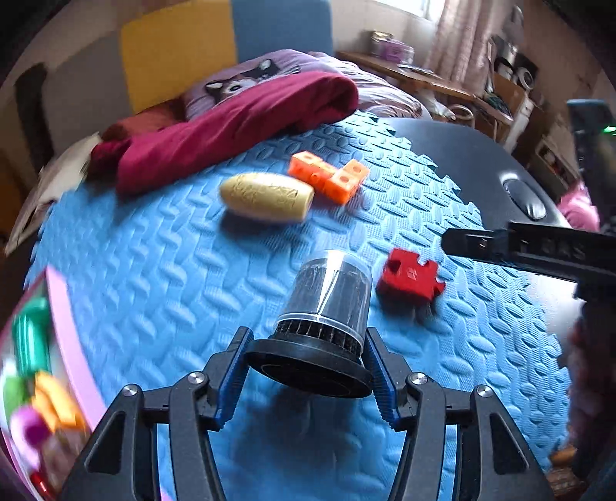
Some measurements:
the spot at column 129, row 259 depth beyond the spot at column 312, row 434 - 2.0 inches
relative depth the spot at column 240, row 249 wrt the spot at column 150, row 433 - 4.4 inches
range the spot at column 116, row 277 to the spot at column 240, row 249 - 4.4 inches
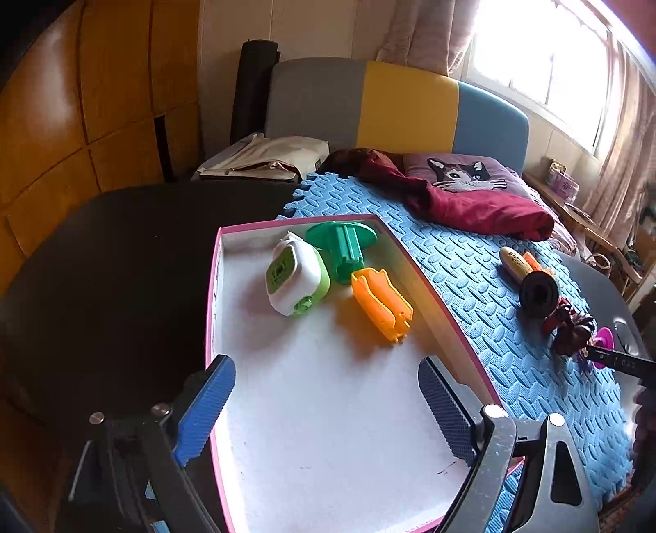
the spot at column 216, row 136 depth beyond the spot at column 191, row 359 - 37.3 inches
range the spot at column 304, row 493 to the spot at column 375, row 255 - 9.4 inches
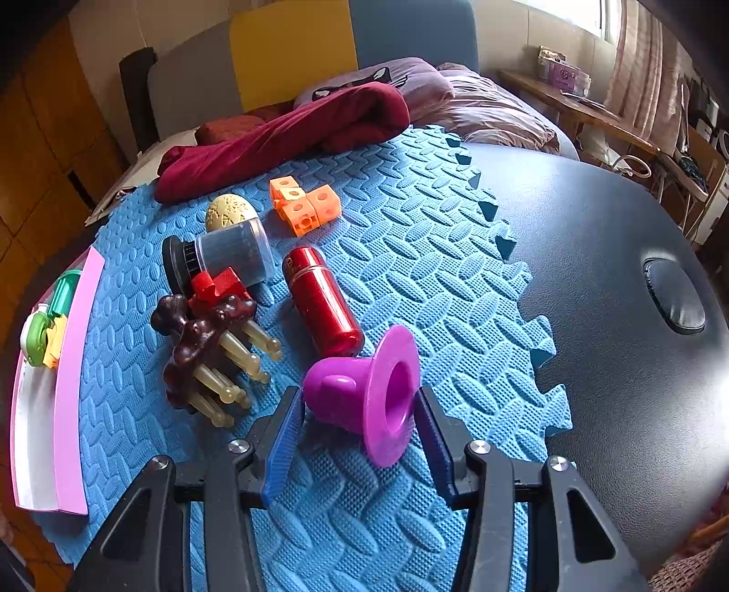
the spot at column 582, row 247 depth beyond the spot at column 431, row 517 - 3.2 inches
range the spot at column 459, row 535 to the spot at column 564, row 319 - 5.7 inches
